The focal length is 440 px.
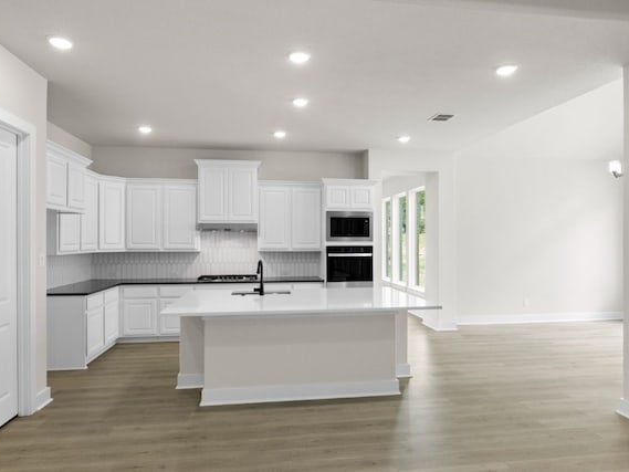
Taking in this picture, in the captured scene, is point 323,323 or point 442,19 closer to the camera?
point 442,19

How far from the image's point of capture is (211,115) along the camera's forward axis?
4.81 meters

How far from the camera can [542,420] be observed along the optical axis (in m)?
3.41

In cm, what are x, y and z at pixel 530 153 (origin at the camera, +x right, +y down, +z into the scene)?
(353, -136, 727)

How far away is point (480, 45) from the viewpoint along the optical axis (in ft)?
10.2

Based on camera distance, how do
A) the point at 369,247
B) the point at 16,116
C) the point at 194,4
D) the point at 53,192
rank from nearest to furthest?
the point at 194,4 → the point at 16,116 → the point at 53,192 → the point at 369,247

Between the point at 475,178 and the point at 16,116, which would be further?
the point at 475,178

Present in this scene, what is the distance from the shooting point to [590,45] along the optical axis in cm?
314

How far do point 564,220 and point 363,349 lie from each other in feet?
17.8

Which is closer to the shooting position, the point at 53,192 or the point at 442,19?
the point at 442,19

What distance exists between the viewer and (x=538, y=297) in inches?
292

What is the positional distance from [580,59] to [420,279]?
5.65 meters

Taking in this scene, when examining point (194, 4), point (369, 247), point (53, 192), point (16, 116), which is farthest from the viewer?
point (369, 247)

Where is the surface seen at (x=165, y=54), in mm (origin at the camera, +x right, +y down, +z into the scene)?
(-1110, -1347, 3215)

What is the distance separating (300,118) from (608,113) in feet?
15.9

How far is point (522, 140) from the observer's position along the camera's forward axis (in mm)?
6974

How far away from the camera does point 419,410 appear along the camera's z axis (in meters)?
3.58

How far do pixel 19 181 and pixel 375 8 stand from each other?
2.93 metres

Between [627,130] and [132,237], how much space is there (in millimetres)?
5681

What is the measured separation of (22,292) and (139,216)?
2823mm

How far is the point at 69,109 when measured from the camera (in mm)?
4573

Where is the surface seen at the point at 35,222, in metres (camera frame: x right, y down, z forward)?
(-2.27, -0.11, 3.49)

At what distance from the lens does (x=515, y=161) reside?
739cm
